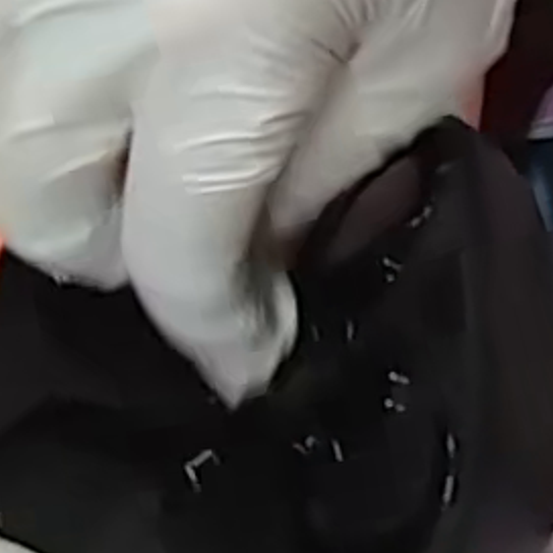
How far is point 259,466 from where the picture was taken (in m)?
0.204

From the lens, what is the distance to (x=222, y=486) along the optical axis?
203 millimetres

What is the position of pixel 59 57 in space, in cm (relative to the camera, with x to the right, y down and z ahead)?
(-3.1, -3.1, 16.5)

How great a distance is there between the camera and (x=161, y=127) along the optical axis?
0.163m

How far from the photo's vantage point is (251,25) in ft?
0.510

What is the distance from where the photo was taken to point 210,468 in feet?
0.670

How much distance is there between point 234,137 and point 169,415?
0.064 meters

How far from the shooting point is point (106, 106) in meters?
0.172

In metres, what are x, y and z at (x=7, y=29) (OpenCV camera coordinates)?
(-0.040, -0.037, 0.173)

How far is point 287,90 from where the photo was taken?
161mm

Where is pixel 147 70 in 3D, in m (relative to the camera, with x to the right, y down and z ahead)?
(-0.018, -0.029, 0.160)

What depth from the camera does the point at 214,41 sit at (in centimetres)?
15.6

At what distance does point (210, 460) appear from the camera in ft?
0.671
